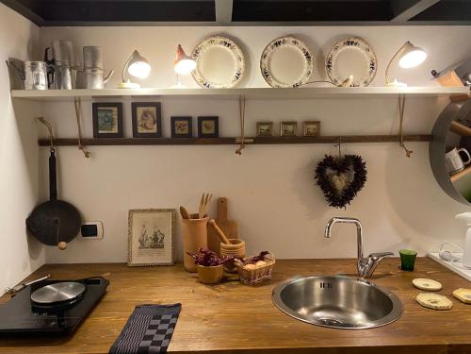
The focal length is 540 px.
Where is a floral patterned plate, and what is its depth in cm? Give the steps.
Location: (218, 63)
Endpoints: (210, 37), (225, 88)
Size in the image = √((225 − 210)² + (88 − 37)²) = 53 px
Real size ≈ 23.8 cm
Depth = focal length × real size / size in the image = 540 × 23.8 / 53 = 242.5 cm
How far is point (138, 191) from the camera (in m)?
2.502
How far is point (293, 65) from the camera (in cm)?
242.7
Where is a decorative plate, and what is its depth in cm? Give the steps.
Location: (286, 62)
Endpoints: (260, 64), (313, 60)
Size in the image = √((313 − 260)² + (64 − 60)²) = 53 px
Real size ≈ 23.7 cm
Depth = focal length × real size / size in the image = 540 × 23.7 / 53 = 241.5 cm
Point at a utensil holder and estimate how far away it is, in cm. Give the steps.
Location: (193, 240)
Endpoints: (187, 271), (197, 219)
Size in the image = √((197 − 187)² + (271 − 219)²) = 53 px
Real size ≈ 23.2 cm
Depth = focal length × real size / size in the image = 540 × 23.2 / 53 = 236.4 cm
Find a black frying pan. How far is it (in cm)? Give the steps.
Location: (54, 215)
Endpoints: (51, 134), (56, 244)
Size in the image = √((56 − 51)² + (244 − 134)²) = 110 px
Real size ≈ 49.3 cm
Depth = focal length × real size / size in the image = 540 × 49.3 / 110 = 242.0 cm
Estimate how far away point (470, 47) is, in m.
2.497
